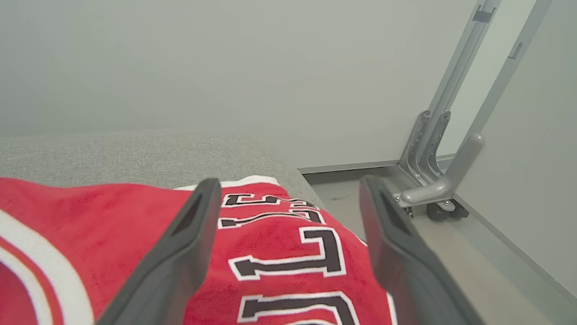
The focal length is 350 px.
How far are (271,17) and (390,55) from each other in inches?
10.69

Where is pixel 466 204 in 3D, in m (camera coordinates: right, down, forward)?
(0.378, 0.089, 0.738)

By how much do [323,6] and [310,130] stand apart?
0.859 ft

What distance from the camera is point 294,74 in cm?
69.0

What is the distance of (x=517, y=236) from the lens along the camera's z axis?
0.64 meters

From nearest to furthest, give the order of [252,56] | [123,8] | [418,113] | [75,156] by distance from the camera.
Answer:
[75,156] → [123,8] → [252,56] → [418,113]

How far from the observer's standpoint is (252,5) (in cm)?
59.3

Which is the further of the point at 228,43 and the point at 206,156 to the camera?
the point at 228,43

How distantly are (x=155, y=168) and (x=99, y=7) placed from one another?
345 millimetres

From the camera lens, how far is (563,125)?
0.55 metres

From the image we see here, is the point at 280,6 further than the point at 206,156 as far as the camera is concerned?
Yes

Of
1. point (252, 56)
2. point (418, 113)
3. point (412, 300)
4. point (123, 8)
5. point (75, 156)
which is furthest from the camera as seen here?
point (418, 113)

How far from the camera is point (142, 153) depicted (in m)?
0.36

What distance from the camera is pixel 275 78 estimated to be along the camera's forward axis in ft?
2.23

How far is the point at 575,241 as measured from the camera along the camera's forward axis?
1.772 feet

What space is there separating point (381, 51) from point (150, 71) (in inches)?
17.91

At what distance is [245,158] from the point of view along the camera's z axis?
1.257 feet

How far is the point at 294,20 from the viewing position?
0.63 meters

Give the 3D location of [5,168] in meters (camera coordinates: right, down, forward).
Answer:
(-0.253, 0.006, 0.300)

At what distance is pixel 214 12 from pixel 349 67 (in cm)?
29.1

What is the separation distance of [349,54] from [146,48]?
385 millimetres

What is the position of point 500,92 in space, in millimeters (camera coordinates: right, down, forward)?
(398, -133, 648)

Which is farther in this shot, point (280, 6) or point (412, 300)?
point (280, 6)
